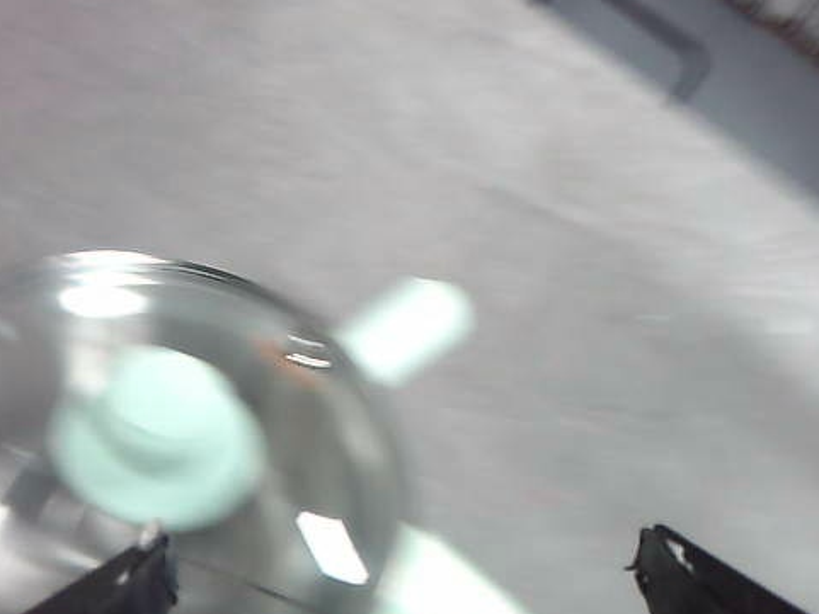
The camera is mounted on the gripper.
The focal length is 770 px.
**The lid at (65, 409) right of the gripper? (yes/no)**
no

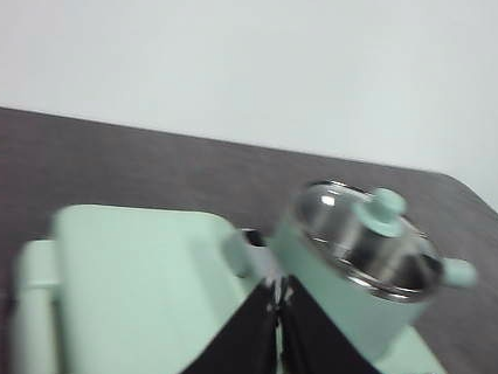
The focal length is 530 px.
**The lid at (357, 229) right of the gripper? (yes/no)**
yes

